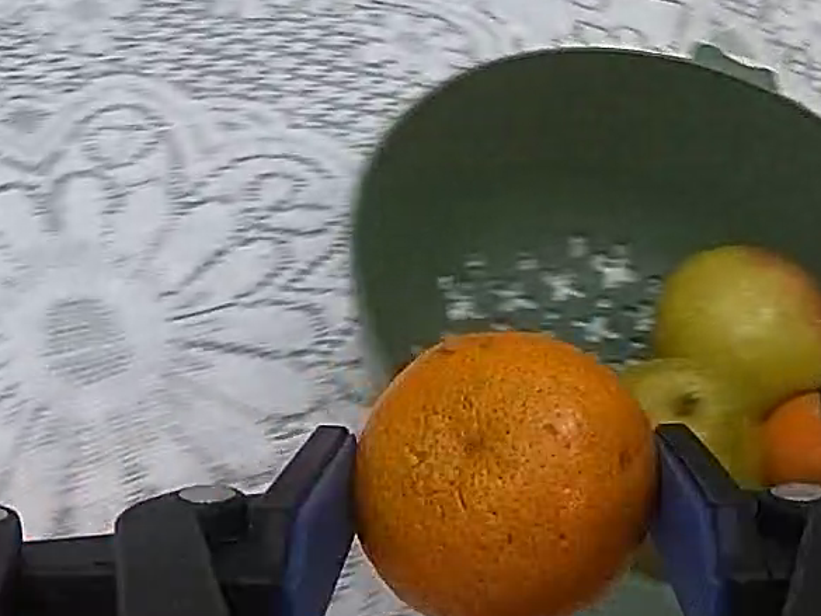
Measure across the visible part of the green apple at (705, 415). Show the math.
Real span ≈ 4.2 cm
Edges: (634, 365), (759, 453)
Apparent span = √((759 − 634)² + (453 − 365)²) = 153 px
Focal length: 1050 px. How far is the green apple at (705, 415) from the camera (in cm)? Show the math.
Distance = focal length × real span ÷ apparent span = 1050 × 4.2 ÷ 153 = 28.8 cm
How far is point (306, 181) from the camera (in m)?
0.396
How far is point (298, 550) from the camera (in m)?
0.109
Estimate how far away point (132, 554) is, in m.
0.089
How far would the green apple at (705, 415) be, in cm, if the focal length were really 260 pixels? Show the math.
Distance = focal length × real span ÷ apparent span = 260 × 4.2 ÷ 153 = 7.1 cm
